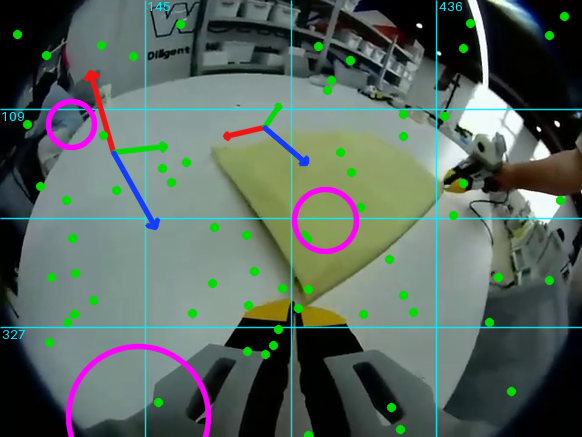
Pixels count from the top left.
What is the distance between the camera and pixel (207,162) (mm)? That's 217 mm.
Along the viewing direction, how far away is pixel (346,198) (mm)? Depth: 224 mm.
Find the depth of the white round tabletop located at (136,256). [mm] I'd estimate 121 mm.
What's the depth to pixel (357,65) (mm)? Estimated at 2810 mm.
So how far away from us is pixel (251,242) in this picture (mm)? Close to 160 mm.
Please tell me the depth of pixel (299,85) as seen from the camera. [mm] It's about 702 mm away.
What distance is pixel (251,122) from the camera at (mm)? I'd say 320 mm.
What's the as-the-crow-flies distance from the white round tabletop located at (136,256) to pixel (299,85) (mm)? The distance is about 855 mm.
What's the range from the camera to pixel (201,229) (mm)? Close to 156 mm.
